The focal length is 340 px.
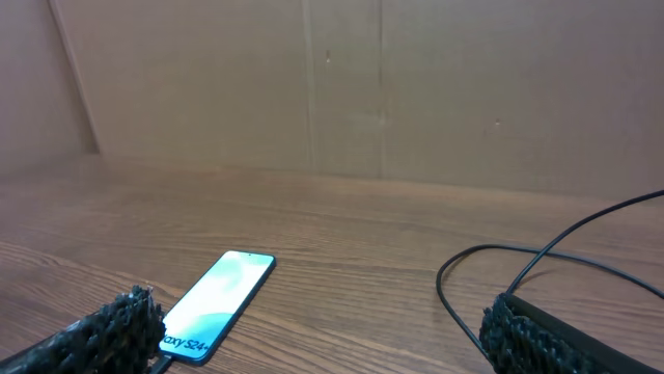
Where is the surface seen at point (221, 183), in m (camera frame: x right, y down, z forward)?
(-0.222, -0.004, 0.695)

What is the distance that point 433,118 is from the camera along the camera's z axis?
1.895 ft

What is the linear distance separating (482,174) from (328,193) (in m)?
0.271

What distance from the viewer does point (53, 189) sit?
73.8cm

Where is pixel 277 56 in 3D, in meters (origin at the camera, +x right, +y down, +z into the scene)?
(-0.099, -0.247, 0.647)

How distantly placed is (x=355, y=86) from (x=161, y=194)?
433 mm

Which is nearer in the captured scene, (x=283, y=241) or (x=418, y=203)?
(x=283, y=241)

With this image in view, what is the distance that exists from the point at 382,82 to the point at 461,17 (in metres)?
0.154

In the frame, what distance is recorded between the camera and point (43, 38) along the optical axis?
0.847 meters

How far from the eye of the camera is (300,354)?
30.4 cm

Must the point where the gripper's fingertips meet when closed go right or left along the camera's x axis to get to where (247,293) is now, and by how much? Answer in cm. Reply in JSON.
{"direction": "left", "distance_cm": 9.0}

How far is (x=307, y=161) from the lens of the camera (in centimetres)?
70.7

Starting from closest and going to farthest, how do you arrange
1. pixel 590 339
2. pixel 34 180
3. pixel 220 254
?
pixel 590 339 < pixel 220 254 < pixel 34 180

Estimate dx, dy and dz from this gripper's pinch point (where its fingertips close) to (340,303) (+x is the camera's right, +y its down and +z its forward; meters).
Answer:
(0.013, 0.091, 0.264)

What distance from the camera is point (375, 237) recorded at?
18.45 inches

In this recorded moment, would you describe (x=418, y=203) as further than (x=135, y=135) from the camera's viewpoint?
No

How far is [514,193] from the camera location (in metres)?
0.555

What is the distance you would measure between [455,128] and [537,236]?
8.50 inches

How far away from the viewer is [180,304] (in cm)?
36.4

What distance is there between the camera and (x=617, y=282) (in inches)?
14.00

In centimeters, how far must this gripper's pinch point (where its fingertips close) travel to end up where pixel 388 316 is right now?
26.9

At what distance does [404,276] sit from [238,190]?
385 millimetres

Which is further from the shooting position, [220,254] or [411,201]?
[411,201]

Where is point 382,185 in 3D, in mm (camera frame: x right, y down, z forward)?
(98, 0, 624)

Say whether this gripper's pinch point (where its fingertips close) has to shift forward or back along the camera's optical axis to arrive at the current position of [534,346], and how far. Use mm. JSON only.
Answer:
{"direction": "back", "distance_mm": 20}

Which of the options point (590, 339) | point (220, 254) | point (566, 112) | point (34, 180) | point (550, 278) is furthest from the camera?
point (34, 180)

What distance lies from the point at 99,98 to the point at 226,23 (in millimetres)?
471
